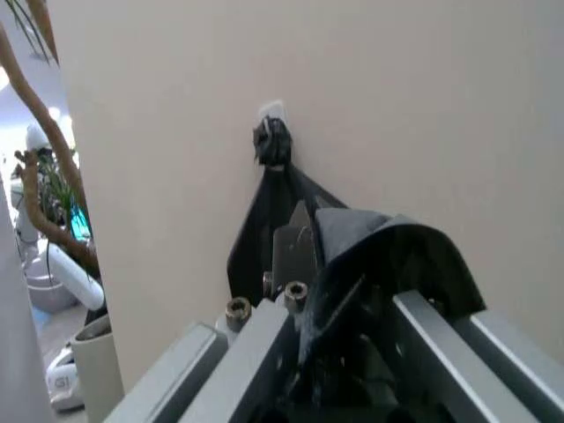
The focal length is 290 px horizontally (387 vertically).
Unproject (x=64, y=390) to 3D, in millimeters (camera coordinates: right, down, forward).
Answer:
(-1308, 816, 1725)

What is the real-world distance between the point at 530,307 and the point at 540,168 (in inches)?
5.73

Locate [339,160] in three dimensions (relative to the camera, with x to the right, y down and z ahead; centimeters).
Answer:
(10.0, -6.4, 47.1)

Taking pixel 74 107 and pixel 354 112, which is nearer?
pixel 354 112

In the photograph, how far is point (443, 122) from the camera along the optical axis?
0.410 meters

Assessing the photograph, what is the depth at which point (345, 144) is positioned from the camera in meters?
0.465

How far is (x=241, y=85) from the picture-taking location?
550 mm

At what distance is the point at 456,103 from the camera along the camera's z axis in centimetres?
40.2

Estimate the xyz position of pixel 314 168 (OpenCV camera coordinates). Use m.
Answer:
(0.060, -0.056, 0.491)

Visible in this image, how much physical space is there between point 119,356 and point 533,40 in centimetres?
92.5

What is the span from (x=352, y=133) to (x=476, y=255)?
0.739ft

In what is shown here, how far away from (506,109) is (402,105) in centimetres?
13.1

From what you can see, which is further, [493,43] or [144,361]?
[144,361]

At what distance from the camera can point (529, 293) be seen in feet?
1.296

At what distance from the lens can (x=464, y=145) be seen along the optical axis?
40.4 centimetres

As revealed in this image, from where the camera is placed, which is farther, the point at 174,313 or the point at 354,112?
the point at 174,313

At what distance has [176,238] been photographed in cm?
62.1

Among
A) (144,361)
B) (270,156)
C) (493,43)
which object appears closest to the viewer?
(493,43)

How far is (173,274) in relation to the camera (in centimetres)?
63.3

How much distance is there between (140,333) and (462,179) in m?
0.706

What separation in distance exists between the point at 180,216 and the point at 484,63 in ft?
1.853

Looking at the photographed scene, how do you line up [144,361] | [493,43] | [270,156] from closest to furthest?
1. [493,43]
2. [270,156]
3. [144,361]

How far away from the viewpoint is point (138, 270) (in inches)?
26.45
